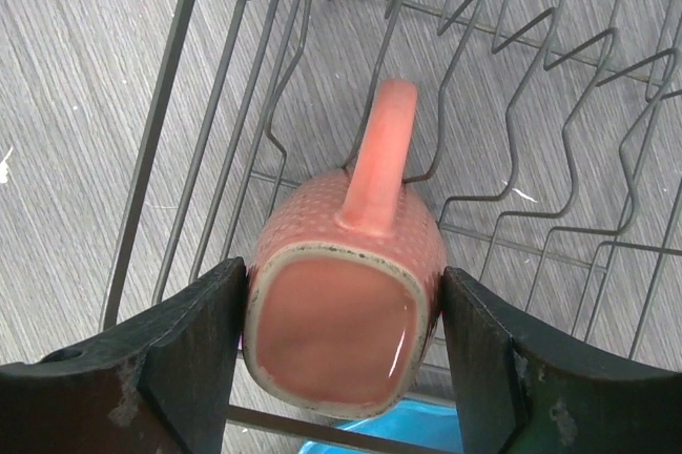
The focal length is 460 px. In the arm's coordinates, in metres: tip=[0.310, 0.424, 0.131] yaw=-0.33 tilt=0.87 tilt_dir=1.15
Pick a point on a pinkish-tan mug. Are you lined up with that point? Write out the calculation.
Pinkish-tan mug: at (345, 271)
Where the gripper would land if lowered vertically: (343, 272)
Error right in the image ≈ -0.002 m
Error up in the image ≈ 0.003 m
Image right, in the arm's axes = (cos(yaw), sin(yaw)) = (cos(-0.33), sin(-0.33)) = (0.946, -0.324)
Image up, in the arm's axes = (-sin(yaw), cos(yaw)) = (0.324, 0.946)
Move = error right × image right + error up × image up = -0.002 × (0.946, -0.324) + 0.003 × (0.324, 0.946) = (-0.001, 0.003) m
Goal = tip + move = (0.310, 0.424) + (-0.001, 0.003) = (0.309, 0.427) m
Distance to move = √((-0.001)² + 0.003²) = 0.003 m
Lined up (within 0.02 m)? 0.003 < 0.02, so yes
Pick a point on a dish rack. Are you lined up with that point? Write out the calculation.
Dish rack: at (493, 41)
Where the gripper would land if lowered vertically: (343, 272)
Error right in the image ≈ 0.097 m
Error up in the image ≈ 0.121 m
Image right, in the arm's axes = (cos(yaw), sin(yaw)) = (cos(-0.33), sin(-0.33)) = (0.946, -0.324)
Image up, in the arm's axes = (-sin(yaw), cos(yaw)) = (0.324, 0.946)
Move = error right × image right + error up × image up = 0.097 × (0.946, -0.324) + 0.121 × (0.324, 0.946) = (0.131, 0.083) m
Goal = tip + move = (0.310, 0.424) + (0.131, 0.083) = (0.441, 0.507) m
Distance to move = √(0.131² + 0.083²) = 0.155 m
Lined up (within 0.02 m)? 0.155 ≥ 0.02, so no
